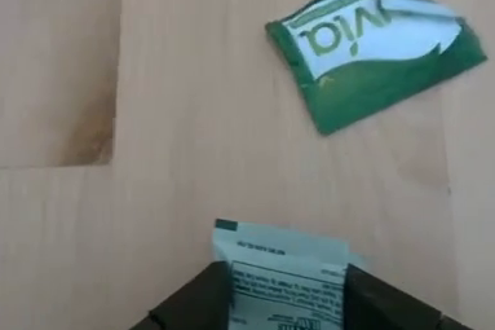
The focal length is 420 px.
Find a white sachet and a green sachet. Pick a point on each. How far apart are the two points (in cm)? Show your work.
White sachet: at (283, 290), depth ~ 9.2 cm
Green sachet: at (372, 44), depth ~ 10.2 cm
Difference in the image plane ~ 6.2 cm
Depth difference = 10.2 - 9.2 = 1.0 cm
Straight-line distance = sqrt(difference in the image plane**2 + depth difference**2) = sqrt(6.2**2 + 1.0**2) = 6.3 cm
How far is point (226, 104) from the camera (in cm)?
9.9
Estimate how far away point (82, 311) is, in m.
0.093
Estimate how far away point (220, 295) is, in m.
0.087
